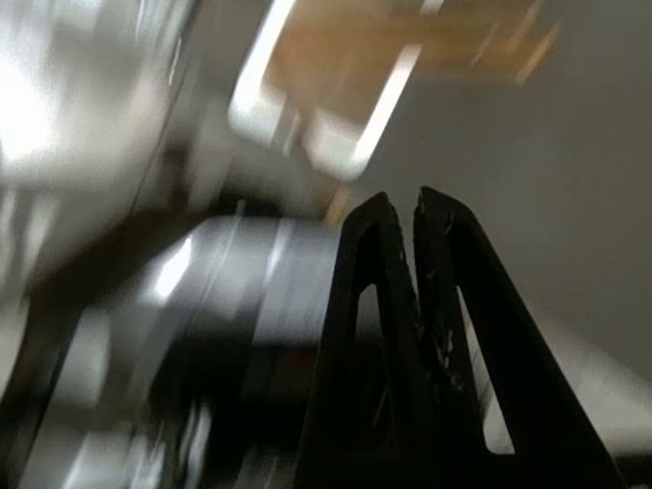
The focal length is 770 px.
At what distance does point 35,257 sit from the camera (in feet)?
3.07

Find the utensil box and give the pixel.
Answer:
(369, 1)

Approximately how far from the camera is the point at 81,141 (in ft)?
3.09

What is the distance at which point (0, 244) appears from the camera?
3.007 ft

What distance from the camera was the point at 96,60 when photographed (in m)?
0.92

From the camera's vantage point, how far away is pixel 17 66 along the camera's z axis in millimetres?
894

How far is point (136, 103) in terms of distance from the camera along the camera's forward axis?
0.95m

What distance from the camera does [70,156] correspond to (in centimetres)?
93.9

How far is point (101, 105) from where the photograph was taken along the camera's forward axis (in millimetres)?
939
